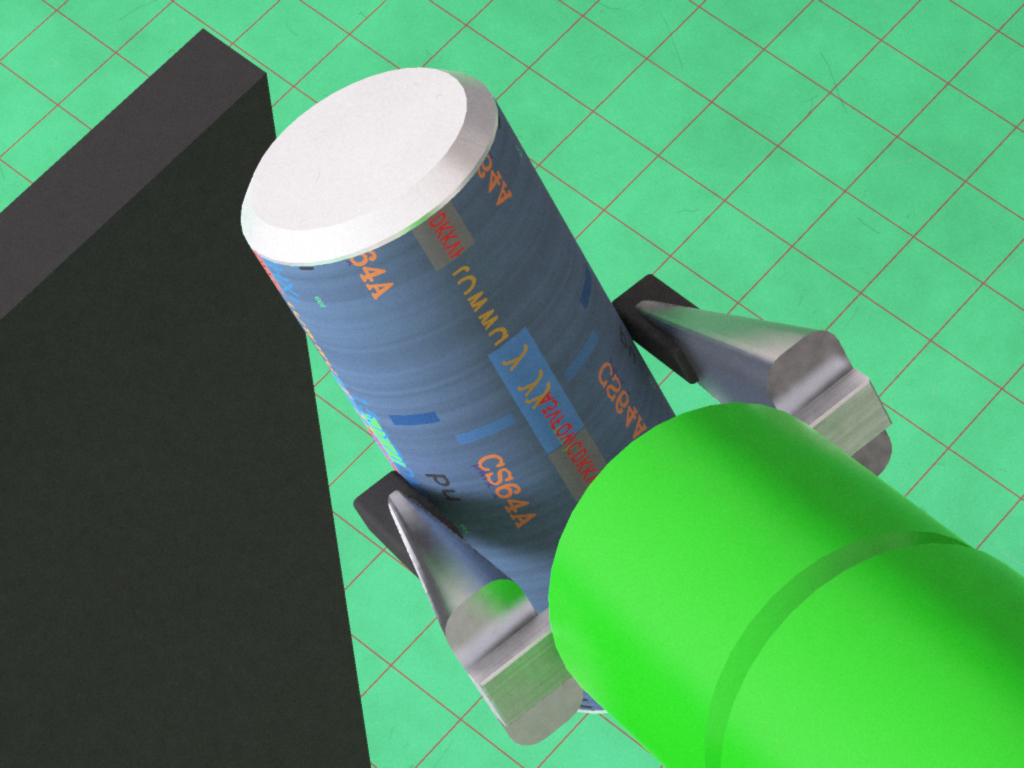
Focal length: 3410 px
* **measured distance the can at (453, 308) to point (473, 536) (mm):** 57
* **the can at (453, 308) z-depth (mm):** 622
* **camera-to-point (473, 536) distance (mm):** 660
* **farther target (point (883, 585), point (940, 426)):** point (940, 426)
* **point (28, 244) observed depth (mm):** 756
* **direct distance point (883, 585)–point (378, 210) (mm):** 129
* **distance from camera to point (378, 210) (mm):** 612
